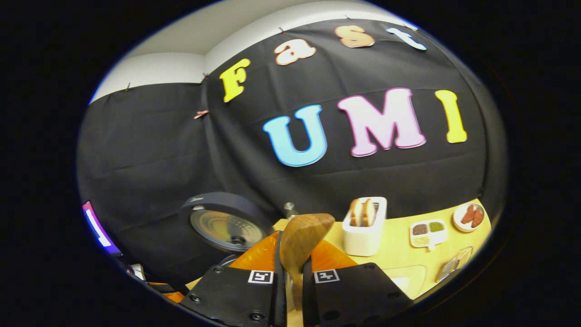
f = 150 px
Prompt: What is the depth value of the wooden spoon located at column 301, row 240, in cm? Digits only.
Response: 8.2

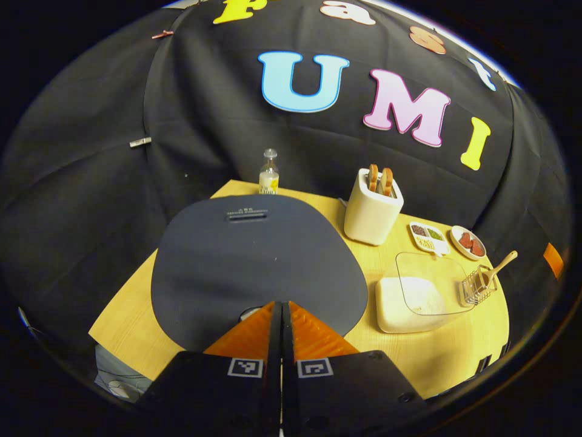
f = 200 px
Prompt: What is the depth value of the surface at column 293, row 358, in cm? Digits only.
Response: 7.0

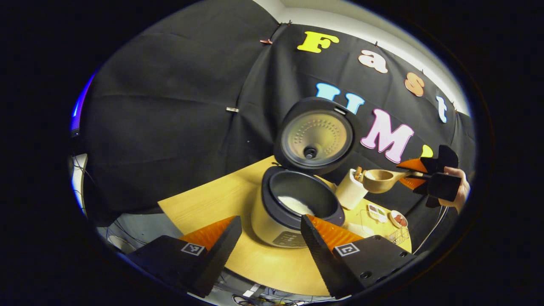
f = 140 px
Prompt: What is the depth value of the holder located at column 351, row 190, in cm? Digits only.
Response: 52.7

